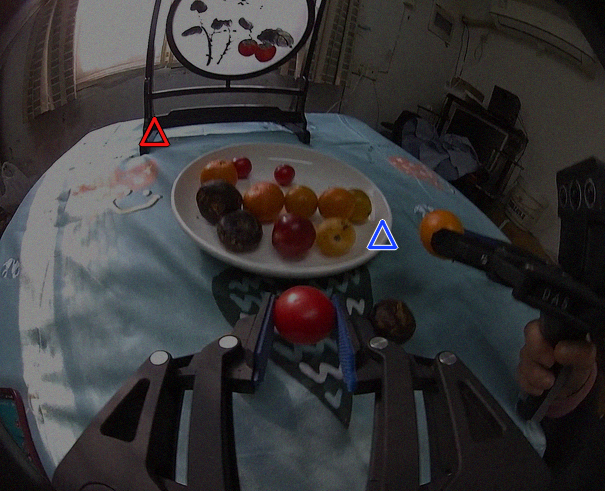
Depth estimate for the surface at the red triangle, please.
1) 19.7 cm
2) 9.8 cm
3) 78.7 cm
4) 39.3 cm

4) 39.3 cm

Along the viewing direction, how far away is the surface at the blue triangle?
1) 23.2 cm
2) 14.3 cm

1) 23.2 cm

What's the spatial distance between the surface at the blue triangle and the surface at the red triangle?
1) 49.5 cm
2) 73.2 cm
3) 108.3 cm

1) 49.5 cm

